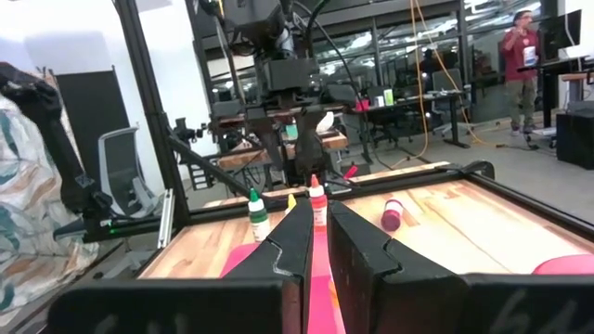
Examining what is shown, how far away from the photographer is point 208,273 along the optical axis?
1.752 feet

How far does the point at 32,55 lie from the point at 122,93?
86.0 cm

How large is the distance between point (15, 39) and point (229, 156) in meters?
2.834

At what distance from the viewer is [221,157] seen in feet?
6.408

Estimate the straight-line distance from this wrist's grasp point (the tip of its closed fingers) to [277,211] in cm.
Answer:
67.8

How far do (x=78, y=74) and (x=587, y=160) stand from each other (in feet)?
16.490

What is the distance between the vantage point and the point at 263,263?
0.063 meters

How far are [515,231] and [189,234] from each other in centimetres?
66.6

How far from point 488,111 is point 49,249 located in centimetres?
585.5

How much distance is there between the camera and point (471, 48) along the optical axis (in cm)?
462.9

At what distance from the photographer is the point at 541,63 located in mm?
3567

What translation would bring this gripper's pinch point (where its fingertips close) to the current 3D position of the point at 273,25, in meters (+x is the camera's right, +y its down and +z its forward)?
(-0.035, -0.176, 0.230)

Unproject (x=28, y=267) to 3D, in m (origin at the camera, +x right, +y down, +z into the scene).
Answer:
(-2.173, 0.838, 2.437)

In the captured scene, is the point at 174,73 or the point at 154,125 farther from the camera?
the point at 174,73

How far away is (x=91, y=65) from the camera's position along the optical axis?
3211 mm

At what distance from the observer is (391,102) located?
4403 millimetres

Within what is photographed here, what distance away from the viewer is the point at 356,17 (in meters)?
4.581

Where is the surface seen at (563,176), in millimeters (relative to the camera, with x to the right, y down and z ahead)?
(2469, 107, 2738)

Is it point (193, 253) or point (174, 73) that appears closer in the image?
point (193, 253)

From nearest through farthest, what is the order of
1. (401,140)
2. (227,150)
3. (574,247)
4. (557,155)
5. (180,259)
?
(574,247), (180,259), (227,150), (557,155), (401,140)

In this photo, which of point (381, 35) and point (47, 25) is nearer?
point (47, 25)

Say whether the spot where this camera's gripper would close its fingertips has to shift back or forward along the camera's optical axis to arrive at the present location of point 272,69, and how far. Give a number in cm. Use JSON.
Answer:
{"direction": "forward", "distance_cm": 23.1}

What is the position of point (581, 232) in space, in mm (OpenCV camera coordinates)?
(415, 98, 432)

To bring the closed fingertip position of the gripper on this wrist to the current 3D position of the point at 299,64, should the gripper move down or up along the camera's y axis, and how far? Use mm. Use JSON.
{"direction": "up", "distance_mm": 133}

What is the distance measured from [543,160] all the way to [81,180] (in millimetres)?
4128

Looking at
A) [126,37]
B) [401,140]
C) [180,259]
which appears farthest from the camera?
[401,140]

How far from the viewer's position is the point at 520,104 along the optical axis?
4.017m
